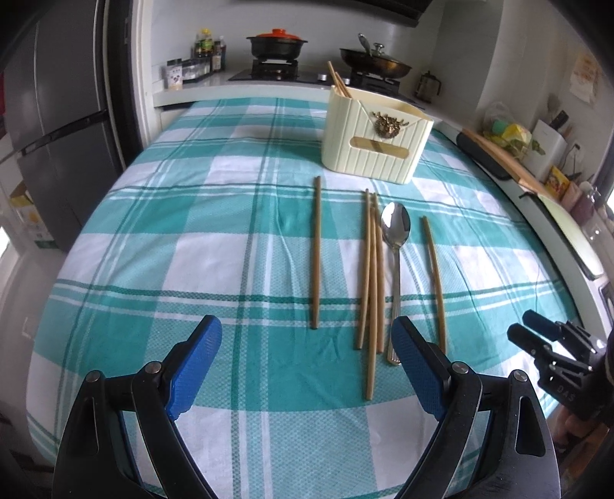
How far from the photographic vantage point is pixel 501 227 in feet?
1.158

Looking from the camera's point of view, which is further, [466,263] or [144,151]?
[144,151]

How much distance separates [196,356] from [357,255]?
0.203 m

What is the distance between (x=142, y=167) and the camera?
0.325 m

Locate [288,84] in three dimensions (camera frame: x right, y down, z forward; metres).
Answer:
(-0.053, -0.544, 0.620)

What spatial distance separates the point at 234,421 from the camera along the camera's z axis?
13.3 cm

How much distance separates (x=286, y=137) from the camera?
17.27 inches

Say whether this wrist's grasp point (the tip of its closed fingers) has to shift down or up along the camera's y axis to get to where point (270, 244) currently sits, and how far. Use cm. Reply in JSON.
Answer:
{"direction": "up", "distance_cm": 4.5}

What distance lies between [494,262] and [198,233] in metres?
0.415

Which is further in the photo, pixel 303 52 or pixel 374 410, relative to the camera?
pixel 303 52

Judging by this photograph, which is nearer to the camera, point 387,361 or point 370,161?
point 387,361

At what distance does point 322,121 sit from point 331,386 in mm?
576

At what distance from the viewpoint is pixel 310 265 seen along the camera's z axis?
0.236m

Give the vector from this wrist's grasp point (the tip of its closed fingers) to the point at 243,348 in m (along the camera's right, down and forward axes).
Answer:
(-0.048, 0.040, 0.042)

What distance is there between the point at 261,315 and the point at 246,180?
0.676 feet

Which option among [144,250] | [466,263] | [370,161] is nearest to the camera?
[144,250]

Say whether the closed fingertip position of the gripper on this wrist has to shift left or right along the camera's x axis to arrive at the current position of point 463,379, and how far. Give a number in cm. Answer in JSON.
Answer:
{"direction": "right", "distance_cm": 5.5}

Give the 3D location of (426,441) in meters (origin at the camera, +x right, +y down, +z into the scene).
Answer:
(0.098, 0.152, 0.128)

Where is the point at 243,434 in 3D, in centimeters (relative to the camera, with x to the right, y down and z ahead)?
(-4.3, 12.6, 12.7)

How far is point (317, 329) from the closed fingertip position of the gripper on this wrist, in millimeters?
69

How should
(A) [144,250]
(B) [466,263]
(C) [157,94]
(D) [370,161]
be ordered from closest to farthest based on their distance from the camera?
(A) [144,250], (B) [466,263], (D) [370,161], (C) [157,94]

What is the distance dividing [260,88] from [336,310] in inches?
27.57

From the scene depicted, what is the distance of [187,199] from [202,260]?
0.112 metres

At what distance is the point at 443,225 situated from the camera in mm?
316

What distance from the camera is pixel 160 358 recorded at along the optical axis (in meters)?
0.153

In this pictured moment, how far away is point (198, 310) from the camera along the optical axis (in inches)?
7.39

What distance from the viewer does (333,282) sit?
8.90 inches
